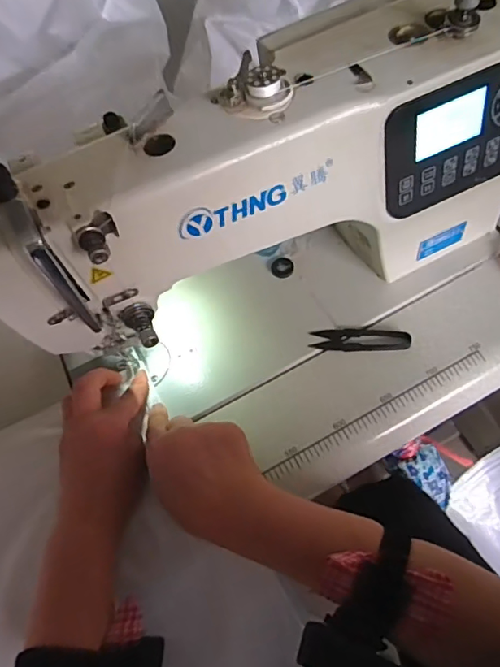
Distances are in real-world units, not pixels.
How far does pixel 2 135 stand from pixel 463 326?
0.644m

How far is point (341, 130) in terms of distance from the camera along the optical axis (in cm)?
35.8

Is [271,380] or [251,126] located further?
[271,380]

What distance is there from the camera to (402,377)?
0.483 m

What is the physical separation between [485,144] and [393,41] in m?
0.112

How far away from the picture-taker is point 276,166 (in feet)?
1.182

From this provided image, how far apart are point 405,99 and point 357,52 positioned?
2.27 inches

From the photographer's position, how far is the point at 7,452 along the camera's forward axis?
49.0 cm

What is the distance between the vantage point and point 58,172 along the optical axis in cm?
35.9

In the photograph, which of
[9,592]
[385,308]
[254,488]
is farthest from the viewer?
[385,308]

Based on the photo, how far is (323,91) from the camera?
364 millimetres

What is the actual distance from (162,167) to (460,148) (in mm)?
238

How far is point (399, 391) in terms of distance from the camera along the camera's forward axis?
0.477 m

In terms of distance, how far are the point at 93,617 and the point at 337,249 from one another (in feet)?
1.377

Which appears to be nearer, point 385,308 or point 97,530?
point 97,530

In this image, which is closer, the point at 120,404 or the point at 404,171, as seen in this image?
the point at 404,171

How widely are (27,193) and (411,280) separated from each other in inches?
14.66

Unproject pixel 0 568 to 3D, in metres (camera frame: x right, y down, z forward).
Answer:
(-0.214, 0.203, 0.459)

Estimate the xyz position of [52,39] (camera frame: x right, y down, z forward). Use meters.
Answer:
(-0.323, -0.486, 0.879)

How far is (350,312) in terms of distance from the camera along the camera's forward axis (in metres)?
0.530

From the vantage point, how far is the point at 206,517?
1.274ft

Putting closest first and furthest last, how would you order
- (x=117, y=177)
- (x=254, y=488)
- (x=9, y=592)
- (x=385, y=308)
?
(x=117, y=177)
(x=254, y=488)
(x=9, y=592)
(x=385, y=308)

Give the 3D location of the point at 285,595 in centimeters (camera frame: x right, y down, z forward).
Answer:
(2.9, 20.9, 40.8)
